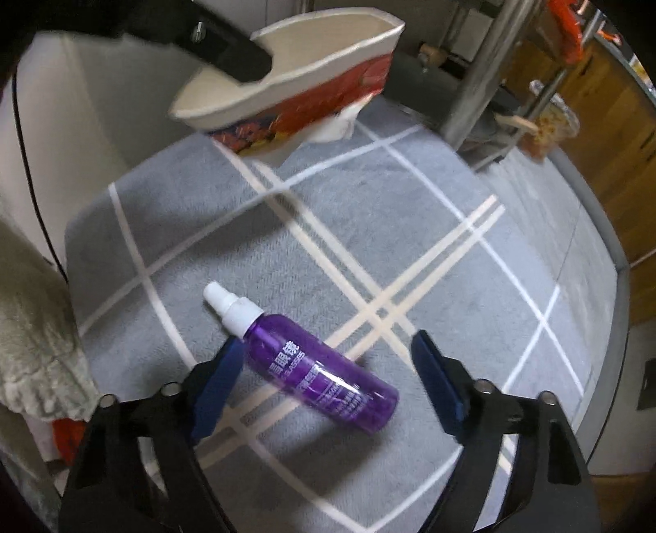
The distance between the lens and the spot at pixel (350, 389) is 11.9 centimeters.
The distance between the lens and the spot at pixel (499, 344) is 16.8 centimeters.
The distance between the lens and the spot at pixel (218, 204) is 17.7 centimeters.
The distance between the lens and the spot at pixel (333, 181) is 19.9 centimeters.
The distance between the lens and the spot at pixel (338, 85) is 8.2 centimeters.
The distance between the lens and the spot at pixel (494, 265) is 19.4 centimeters.
